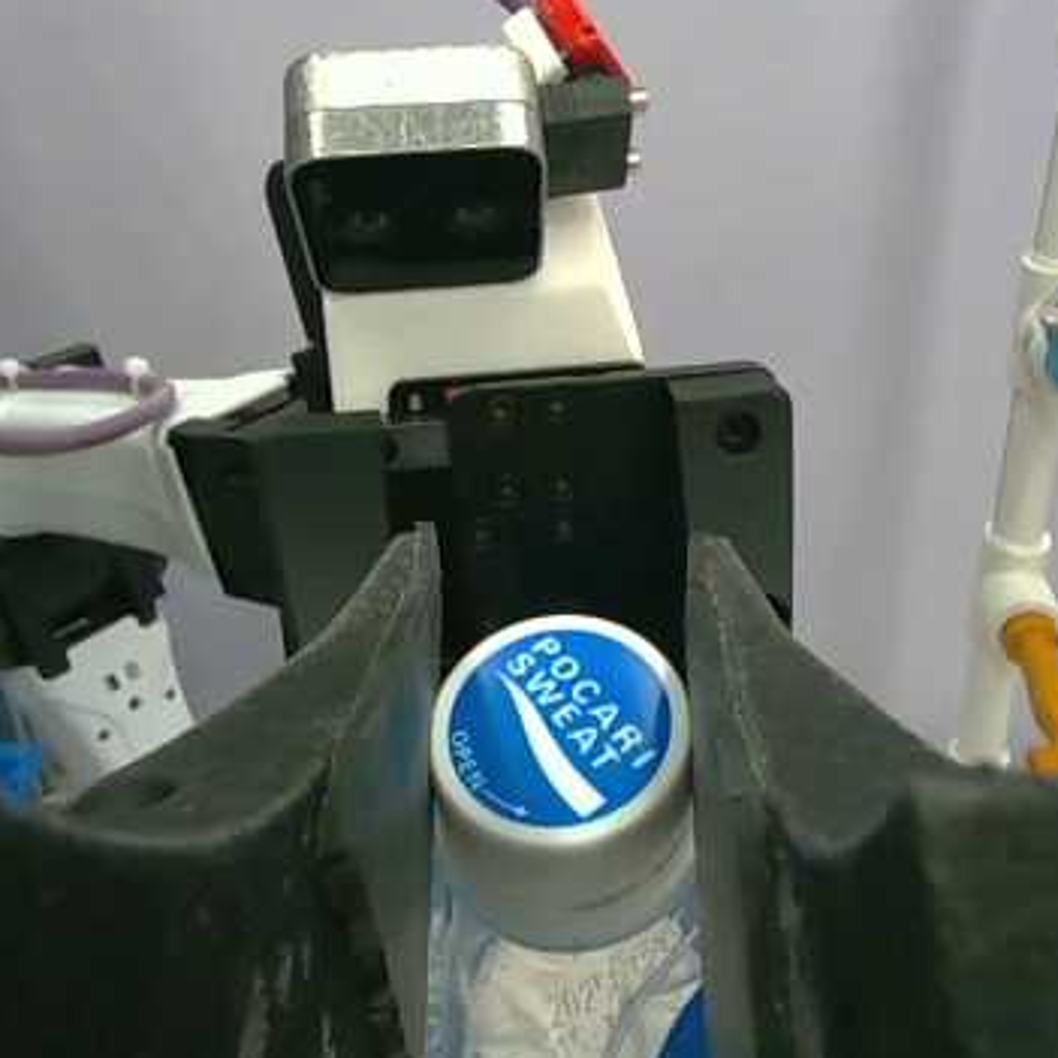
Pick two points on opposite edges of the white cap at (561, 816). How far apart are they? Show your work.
True size: about 3.6 cm
Opposite edges: (557, 616), (565, 947)
Apparent size = sqrt((565 - 557)^2 + (947 - 616)^2) = 331 px
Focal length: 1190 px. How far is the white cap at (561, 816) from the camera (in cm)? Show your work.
Distance = focal length * true size / apparent size = 1190 * 3.6 / 331 = 12.9 cm
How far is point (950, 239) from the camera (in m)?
0.705
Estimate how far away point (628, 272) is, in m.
0.714
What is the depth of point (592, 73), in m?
0.213
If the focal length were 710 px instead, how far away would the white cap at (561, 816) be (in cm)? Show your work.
Distance = focal length * true size / apparent size = 710 * 3.6 / 331 = 7.7 cm
